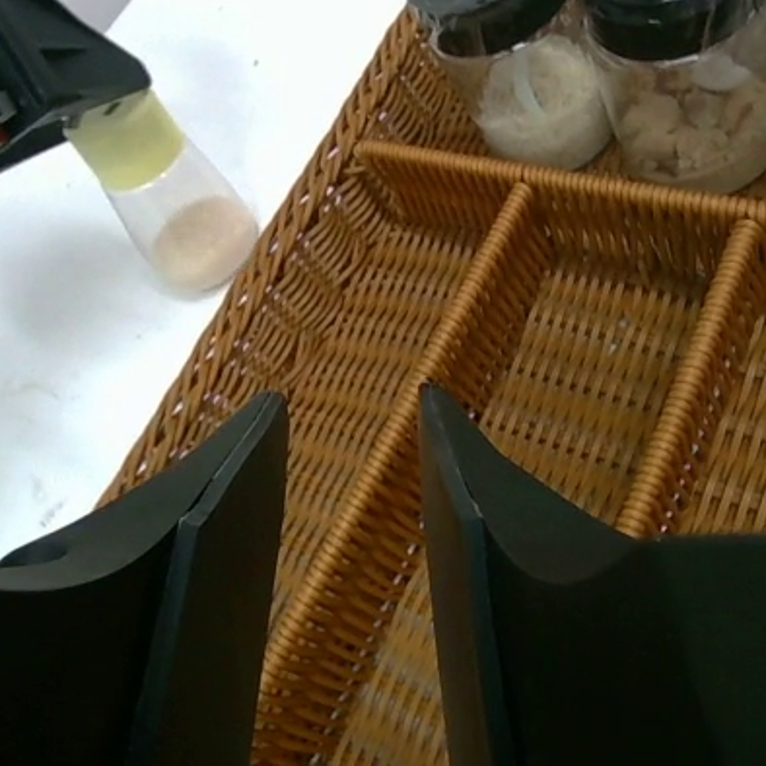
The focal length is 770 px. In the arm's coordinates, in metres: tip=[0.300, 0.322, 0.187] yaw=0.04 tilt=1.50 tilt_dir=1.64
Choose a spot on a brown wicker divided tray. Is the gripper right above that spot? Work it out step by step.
Brown wicker divided tray: pixel (759, 358)
Where the gripper would land: (554, 600)
Offset right in the image: about 0.087 m
Offset up in the image: about 0.074 m
Image right, in the arm's axes = (cos(yaw), sin(yaw)) = (cos(0.04), sin(0.04)) = (0.999, 0.040)
Image up, in the arm's axes = (-sin(yaw), cos(yaw)) = (-0.040, 0.999)
Move = offset right * image right + offset up * image up = 0.087 * (0.999, 0.040) + 0.074 * (-0.040, 0.999) = (0.084, 0.077) m
Goal = tip + move = (0.300, 0.322) + (0.084, 0.077) = (0.384, 0.399) m
Distance to move = sqrt(0.084^2 + 0.077^2) = 0.114 m
Lined up (within 0.02 m)? 0.114 >= 0.02, so no
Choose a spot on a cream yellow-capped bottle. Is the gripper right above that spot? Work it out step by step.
Cream yellow-capped bottle: pixel (185, 216)
Where the gripper would land: (554, 600)
Offset right in the image: about -0.155 m
Offset up in the image: about 0.201 m
Image right, in the arm's axes = (cos(yaw), sin(yaw)) = (cos(0.04), sin(0.04)) = (0.999, 0.040)
Image up, in the arm's axes = (-sin(yaw), cos(yaw)) = (-0.040, 0.999)
Move = offset right * image right + offset up * image up = -0.155 * (0.999, 0.040) + 0.201 * (-0.040, 0.999) = (-0.163, 0.195) m
Goal = tip + move = (0.300, 0.322) + (-0.163, 0.195) = (0.137, 0.517) m
Distance to move = sqrt((-0.163)^2 + 0.195^2) = 0.254 m
Lined up (within 0.02 m)? 0.254 >= 0.02, so no
